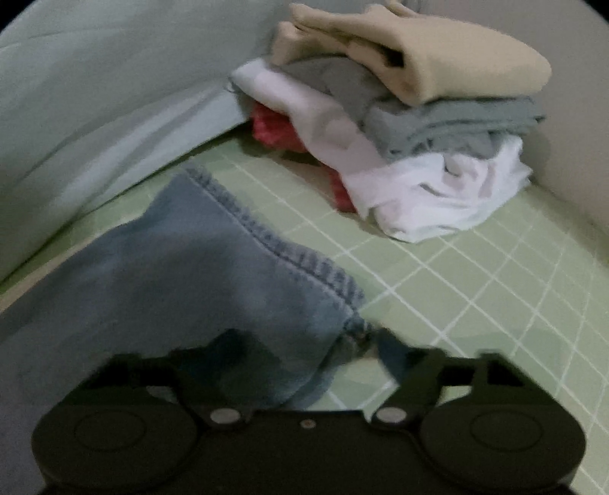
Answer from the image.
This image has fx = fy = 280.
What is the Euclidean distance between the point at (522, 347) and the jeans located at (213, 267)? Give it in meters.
~0.224 meters
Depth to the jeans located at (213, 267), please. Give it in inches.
~7.8 inches
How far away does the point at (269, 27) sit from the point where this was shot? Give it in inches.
~10.2 inches
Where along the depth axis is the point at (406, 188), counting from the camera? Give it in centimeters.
~19.4 centimeters
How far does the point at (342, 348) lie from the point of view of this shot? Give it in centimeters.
~15.6 centimeters
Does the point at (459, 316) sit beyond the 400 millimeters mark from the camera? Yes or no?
no
